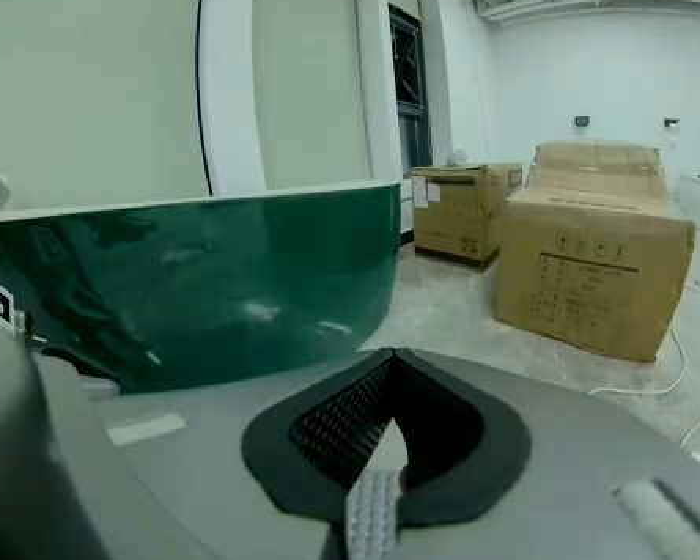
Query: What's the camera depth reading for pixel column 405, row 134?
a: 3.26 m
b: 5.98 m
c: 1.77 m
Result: c
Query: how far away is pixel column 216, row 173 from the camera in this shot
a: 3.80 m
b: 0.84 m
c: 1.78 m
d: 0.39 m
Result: b
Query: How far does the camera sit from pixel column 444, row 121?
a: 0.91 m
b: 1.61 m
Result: b
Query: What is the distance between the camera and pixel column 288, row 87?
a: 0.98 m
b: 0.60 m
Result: a
